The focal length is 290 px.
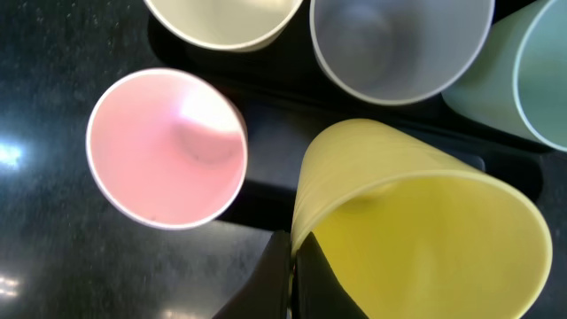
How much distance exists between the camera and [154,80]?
0.137 metres

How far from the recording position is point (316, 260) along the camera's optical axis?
7.5 centimetres

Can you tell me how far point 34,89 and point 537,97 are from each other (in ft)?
1.147

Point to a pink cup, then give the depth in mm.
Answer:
(169, 146), 203 mm

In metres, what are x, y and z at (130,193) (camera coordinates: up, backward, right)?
(-0.017, -0.145, -0.074)

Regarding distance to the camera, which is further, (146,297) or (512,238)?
(146,297)

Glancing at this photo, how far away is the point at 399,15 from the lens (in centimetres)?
19.6

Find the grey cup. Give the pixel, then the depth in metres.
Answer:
[399,44], 0.201 metres

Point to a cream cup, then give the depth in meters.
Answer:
(222,19), 0.206 meters

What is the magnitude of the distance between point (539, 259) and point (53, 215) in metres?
0.301

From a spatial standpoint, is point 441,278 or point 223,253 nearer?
point 441,278

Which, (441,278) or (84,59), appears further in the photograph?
(84,59)

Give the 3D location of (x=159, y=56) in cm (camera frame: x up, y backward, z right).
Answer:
(7.8, -21.4, -8.8)

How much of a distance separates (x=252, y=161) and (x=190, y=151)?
49mm

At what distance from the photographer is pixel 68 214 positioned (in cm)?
23.2

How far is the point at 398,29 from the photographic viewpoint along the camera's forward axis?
20.0cm

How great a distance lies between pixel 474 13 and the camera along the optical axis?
0.135 meters

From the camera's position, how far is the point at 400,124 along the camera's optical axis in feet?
0.716

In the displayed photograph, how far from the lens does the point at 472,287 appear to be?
4.00 inches

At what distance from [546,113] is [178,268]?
0.278 m
